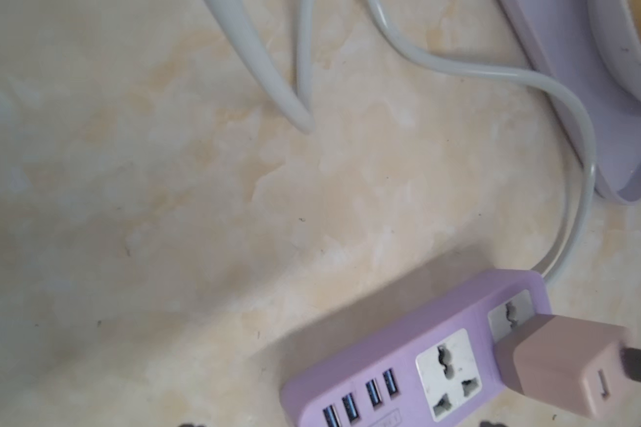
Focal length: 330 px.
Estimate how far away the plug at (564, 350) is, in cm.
15.4
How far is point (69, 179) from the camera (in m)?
0.128
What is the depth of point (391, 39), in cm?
18.4
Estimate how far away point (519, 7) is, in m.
0.208
